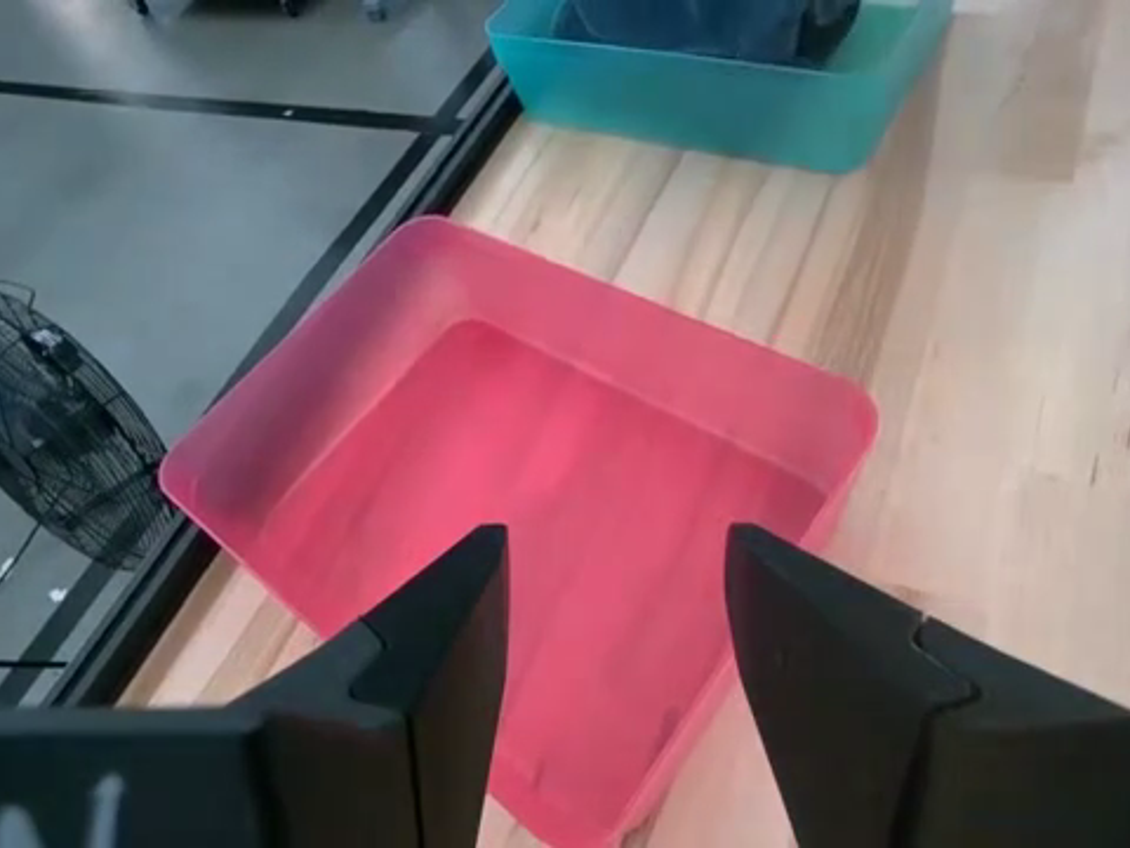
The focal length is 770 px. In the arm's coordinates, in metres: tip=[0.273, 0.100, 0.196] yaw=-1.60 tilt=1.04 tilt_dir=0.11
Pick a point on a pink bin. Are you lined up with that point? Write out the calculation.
Pink bin: pixel (486, 389)
Spot straight below the gripper: (723, 842)
Offset right in the picture ~ -0.094 m
Offset up in the picture ~ 0.216 m
Picture right, in the arm's axes = (cos(yaw), sin(yaw)) = (cos(-1.60), sin(-1.60)) = (-0.029, -1.000)
Picture up, in the arm's axes = (-sin(yaw), cos(yaw)) = (1.000, -0.029)
Move = offset right * picture right + offset up * picture up = -0.094 * (-0.029, -1.000) + 0.216 * (1.000, -0.029) = (0.219, 0.088) m
Target = tip + move = (0.273, 0.100) + (0.219, 0.088) = (0.492, 0.188) m
Length of the move = sqrt(0.219**2 + 0.088**2) = 0.236 m
Lined up (within 0.02 m)? 0.236 >= 0.02, so no
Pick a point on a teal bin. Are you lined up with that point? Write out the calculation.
Teal bin: pixel (785, 116)
Spot straight below the gripper: (723, 842)
Offset right in the picture ~ 0.086 m
Offset up in the picture ~ 0.348 m
Picture right, in the arm's axes = (cos(yaw), sin(yaw)) = (cos(-1.60), sin(-1.60)) = (-0.029, -1.000)
Picture up, in the arm's axes = (-sin(yaw), cos(yaw)) = (1.000, -0.029)
Move = offset right * picture right + offset up * picture up = 0.086 * (-0.029, -1.000) + 0.348 * (1.000, -0.029) = (0.346, -0.096) m
Target = tip + move = (0.273, 0.100) + (0.346, -0.096) = (0.619, 0.004) m
Length of the move = sqrt(0.346**2 + (-0.096)**2) = 0.359 m
Lined up (within 0.02 m)? 0.359 >= 0.02, so no
